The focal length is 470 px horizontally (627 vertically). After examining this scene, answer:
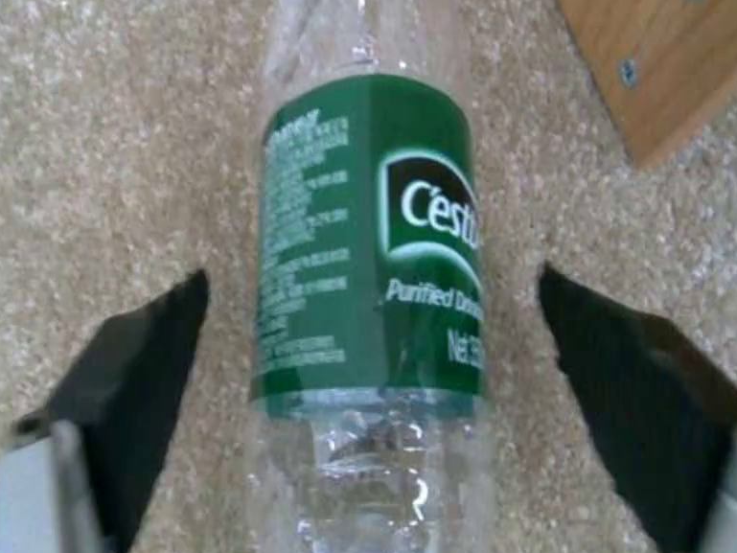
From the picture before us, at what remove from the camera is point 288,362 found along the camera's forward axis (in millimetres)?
103

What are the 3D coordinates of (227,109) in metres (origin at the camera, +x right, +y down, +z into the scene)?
(-0.055, -0.049, 0.180)

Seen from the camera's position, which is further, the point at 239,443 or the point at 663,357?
the point at 239,443

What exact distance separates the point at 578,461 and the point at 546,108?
0.095 meters

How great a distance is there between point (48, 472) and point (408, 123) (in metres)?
0.088

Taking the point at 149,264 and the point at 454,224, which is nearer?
the point at 454,224

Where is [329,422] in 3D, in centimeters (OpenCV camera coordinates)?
(-0.9, 2.4, 10.1)

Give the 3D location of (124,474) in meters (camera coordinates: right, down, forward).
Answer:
(-0.043, 0.026, 0.078)

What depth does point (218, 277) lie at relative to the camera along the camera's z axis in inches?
6.61

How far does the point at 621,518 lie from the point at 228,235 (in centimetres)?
15.3

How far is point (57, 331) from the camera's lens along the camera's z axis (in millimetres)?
163

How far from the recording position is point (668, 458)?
0.090m

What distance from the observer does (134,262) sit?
16.9 centimetres

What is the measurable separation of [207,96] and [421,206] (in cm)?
11.3

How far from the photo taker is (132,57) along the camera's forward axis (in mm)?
184

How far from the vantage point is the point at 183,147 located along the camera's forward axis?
177 mm

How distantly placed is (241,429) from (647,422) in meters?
0.119

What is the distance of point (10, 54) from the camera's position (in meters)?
0.184

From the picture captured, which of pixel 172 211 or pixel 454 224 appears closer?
pixel 454 224

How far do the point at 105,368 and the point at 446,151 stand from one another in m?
0.082

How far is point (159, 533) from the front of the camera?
0.151m
